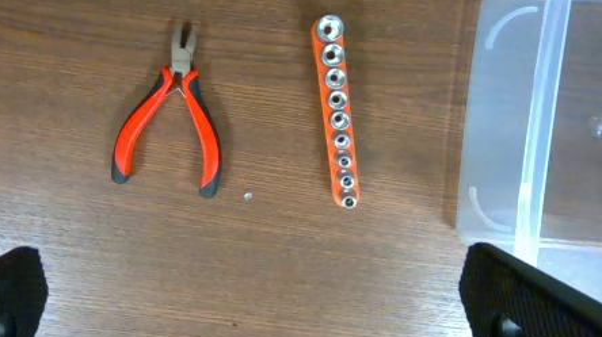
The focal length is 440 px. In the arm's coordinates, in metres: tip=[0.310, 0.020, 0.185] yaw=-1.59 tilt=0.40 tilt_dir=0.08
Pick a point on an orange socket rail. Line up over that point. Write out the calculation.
Orange socket rail: pixel (328, 29)
Where the gripper would land: (266, 147)
Offset right in the picture ≈ 0.038 m
Offset up in the picture ≈ 0.076 m
Picture right, in the arm's axes = (cos(yaw), sin(yaw)) = (cos(-1.59), sin(-1.59)) = (-0.019, -1.000)
Picture up, in the arm's axes = (-sin(yaw), cos(yaw)) = (1.000, -0.019)
Move = offset right × picture right + offset up × picture up = 0.038 × (-0.019, -1.000) + 0.076 × (1.000, -0.019) = (0.075, -0.039) m
Target = tip + move = (0.310, 0.020) + (0.075, -0.039) = (0.385, -0.019) m
Length of the move = √(0.075² + (-0.039)²) = 0.085 m
Lined up already (within 0.02 m)? 0.085 ≥ 0.02, so no
